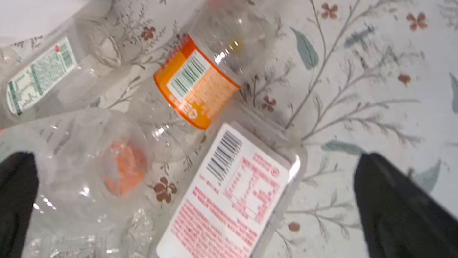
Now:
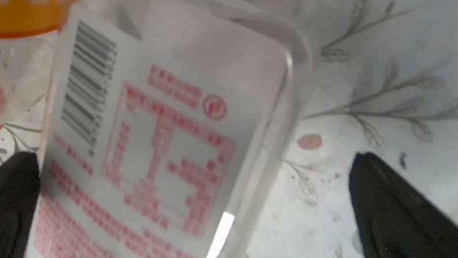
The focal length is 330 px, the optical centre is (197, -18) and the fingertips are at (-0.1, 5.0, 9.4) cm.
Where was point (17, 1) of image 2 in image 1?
[205, 114]
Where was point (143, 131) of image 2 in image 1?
[246, 177]
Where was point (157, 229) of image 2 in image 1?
[243, 219]
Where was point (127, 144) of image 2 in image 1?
[238, 181]
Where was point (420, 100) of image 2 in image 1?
[345, 215]
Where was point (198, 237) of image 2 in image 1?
[259, 223]
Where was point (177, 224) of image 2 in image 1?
[252, 217]
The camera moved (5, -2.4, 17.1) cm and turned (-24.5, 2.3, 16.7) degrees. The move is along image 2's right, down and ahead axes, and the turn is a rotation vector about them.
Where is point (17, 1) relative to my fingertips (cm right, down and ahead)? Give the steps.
Same point in image 1: (205, 114)
Lens distortion: small
Without the rotation = (205, 114) rotated by (24.5, -2.3, -16.7) degrees = (207, -37)
Parallax in x = 207 - 17 = 190 px
Pixels from centre = 207 - 197 = 10 px
Depth = (focal length * move right - pixels from centre * move ahead) / parallax = (330 * 5 - 10 * 17.1) / 190 = (1650 - 171) / 190 = 1479 / 190 = 7.8 cm
Right of the camera = (x - centre x) * depth / focal length = (17 - 197) * 7.8 / 330 = -4.3 cm
Down from the camera = (y - centre y) * depth / focal length = (1 - (-18)) * 7.8 / 330 = 0.4 cm
Offset = (right, down, depth) - fingertips = (-4.3, 0.4, 7.8) - (-0.1, 5.0, 9.4) = (-4.2, -4.6, -1.6) cm
Would the fingertips close on that exact spot? no
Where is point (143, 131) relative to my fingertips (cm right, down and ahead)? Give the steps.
Same point in image 1: (246, 177)
Lens distortion: small, but non-square pixels can throw off triangulation
Estimated depth ≈ 7.5 cm
Right of the camera ≈ -1.2 cm
Down from the camera ≈ 3.2 cm
Offset = (right, down, depth) - fingertips = (-1.2, 3.2, 7.5) - (-0.1, 5.0, 9.4) = (-1.1, -1.8, -1.9) cm
Would the fingertips close on that exact spot? no
